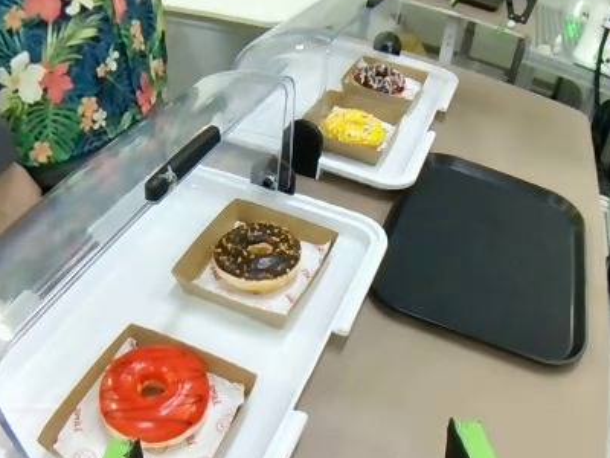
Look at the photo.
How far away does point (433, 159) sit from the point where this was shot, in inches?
32.2 in.
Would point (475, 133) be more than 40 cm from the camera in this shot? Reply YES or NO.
YES.
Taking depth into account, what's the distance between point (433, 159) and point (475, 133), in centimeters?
15.1 cm.
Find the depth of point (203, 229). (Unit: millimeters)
636 mm.
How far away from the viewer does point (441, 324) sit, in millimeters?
564 mm.
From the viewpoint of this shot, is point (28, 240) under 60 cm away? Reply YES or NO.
YES.
